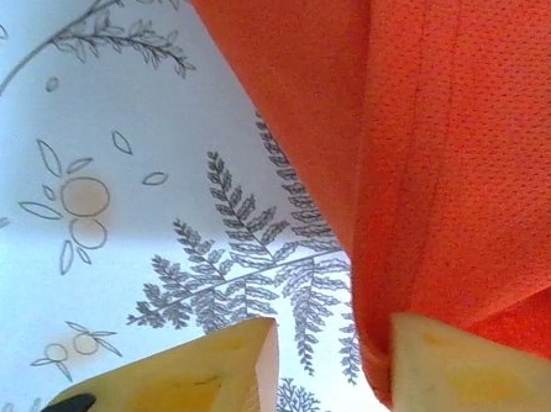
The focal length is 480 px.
**Question:** how far left right up down to get on the t-shirt at 518,89
**Answer:** right: 0.034 metres, up: 0.046 metres

**Question:** I need the approach-axis distance from the fingertips to the t-shirt at 518,89.
**Answer:** 0.016 metres

